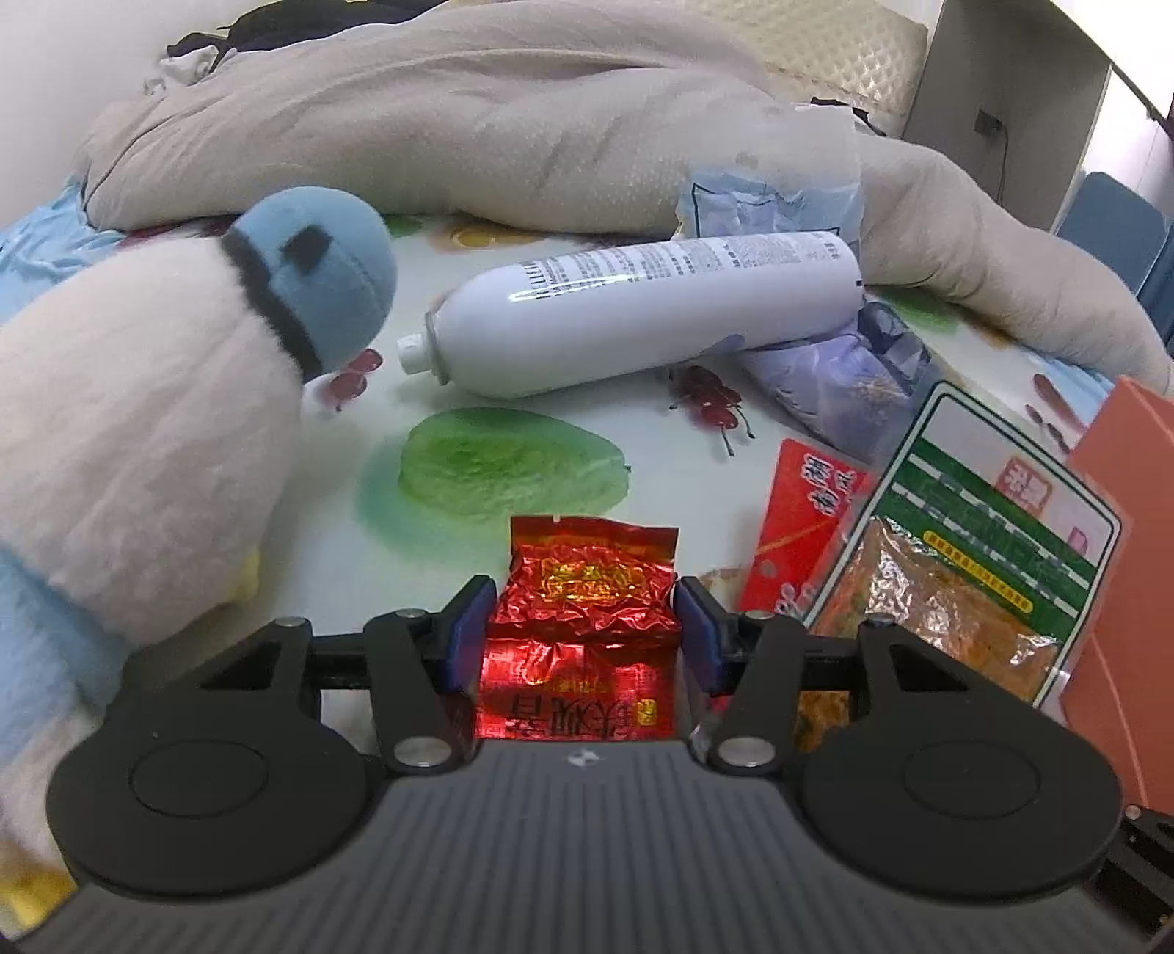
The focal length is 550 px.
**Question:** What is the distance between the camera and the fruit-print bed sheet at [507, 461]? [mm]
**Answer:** 220 mm.

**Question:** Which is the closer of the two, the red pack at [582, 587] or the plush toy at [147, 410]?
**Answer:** The plush toy.

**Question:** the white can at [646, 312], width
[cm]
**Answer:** 5.6 cm.

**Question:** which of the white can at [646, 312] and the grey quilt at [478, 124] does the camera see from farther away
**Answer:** The grey quilt.

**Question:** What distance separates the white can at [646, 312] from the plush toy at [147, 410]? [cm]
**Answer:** 18.9 cm.

